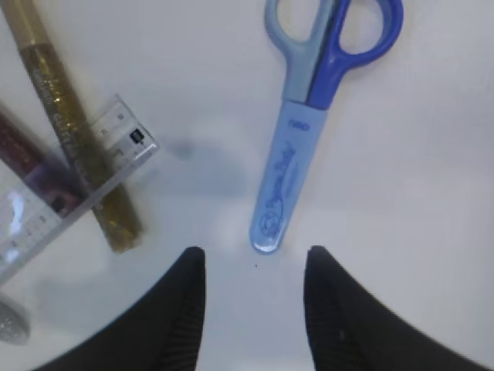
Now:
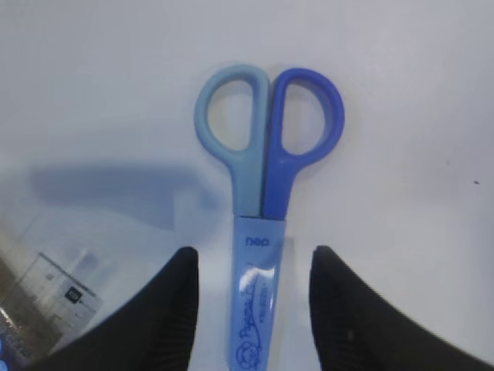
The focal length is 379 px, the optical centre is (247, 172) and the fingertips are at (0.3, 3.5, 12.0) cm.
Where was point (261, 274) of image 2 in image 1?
[296, 154]
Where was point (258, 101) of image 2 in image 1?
out of view
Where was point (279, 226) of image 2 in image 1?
[321, 115]
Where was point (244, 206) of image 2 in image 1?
[293, 92]
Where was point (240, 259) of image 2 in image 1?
[280, 137]
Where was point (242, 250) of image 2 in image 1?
[284, 129]
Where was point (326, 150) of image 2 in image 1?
[379, 53]
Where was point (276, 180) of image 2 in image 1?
[326, 73]
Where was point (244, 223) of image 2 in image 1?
[290, 107]
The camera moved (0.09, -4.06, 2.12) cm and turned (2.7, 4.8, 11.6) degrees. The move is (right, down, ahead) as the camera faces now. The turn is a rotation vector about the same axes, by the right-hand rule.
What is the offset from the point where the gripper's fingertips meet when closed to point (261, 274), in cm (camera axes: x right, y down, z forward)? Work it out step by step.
In image 1: (296, 154)
Lens distortion: small
With the camera's turn undone = (296, 154) rotated by (-2.7, -4.8, -11.6) degrees = (261, 166)
Shift in y = 166 − 274 = -108 px
Pixels from centre = 166 − 172 = -6 px
Depth = (focal length × move down − pixels from centre × move ahead) ÷ shift = (379 × (-4.06) − (-6) × 2.12) ÷ (-108) = (-1538.74 − (-12.72)) ÷ (-108) = -1526.02 ÷ (-108) = 14.1 cm
Right of the camera = (x − centre x) × depth ÷ focal length = (261 − 247) × 14.1 ÷ 379 = 0.5 cm
Down from the camera = (y − centre y) × depth ÷ focal length = (274 − 172) × 14.1 ÷ 379 = 3.8 cm
Offset = (right, down, depth) − fingertips = (0.5, 3.8, 14.1) − (0.3, 3.5, 12.0) = (0.2, 0.3, 2.1) cm
Between the fingers? no
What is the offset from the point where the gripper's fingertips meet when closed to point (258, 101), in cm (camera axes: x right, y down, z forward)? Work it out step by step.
In image 1: out of view, so can't triangulate
Estimated depth ≈ 13.7 cm
Right of the camera = (x − centre x) × depth ÷ focal length = (258 − 247) × 13.7 ÷ 379 = 0.4 cm
Down from the camera = (y − centre y) × depth ÷ focal length = (101 − 172) × 13.7 ÷ 379 = -2.6 cm
Offset = (right, down, depth) − fingertips = (0.4, -2.6, 13.7) − (0.3, 3.5, 12.0) = (0.1, -6.1, 1.7) cm
Between the fingers? no
